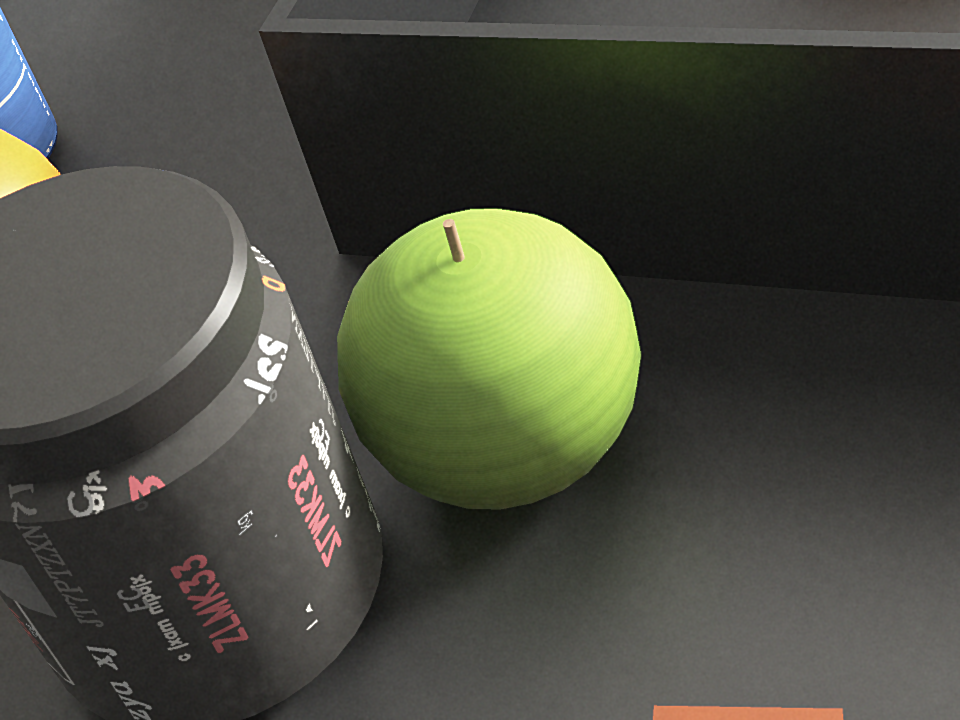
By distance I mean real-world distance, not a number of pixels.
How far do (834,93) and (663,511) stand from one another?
0.327ft

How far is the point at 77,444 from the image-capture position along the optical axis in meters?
0.292

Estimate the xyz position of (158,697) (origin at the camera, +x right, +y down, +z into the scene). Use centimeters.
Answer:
(-6.6, 7.0, 34.4)

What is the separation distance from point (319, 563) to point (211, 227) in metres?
0.074

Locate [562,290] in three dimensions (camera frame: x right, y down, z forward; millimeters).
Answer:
(17, -15, 349)

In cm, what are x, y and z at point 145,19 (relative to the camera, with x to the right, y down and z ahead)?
(-11.2, -11.4, 55.9)

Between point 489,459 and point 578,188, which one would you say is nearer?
point 489,459

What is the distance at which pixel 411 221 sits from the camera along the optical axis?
1.439ft

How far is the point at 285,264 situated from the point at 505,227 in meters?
0.116

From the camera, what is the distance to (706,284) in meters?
0.421

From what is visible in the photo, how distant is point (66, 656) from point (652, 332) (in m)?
0.161

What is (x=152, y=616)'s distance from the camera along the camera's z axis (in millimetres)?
323

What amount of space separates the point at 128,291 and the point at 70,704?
11.2 centimetres

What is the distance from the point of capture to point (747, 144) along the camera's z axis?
0.384 metres

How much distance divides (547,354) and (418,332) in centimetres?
2.7

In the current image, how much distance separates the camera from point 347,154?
427 mm

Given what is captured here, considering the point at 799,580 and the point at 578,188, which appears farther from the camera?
the point at 578,188

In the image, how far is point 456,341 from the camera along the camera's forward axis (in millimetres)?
343

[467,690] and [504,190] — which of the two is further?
[504,190]

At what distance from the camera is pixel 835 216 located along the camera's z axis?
392 millimetres

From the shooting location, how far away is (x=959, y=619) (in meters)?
0.341
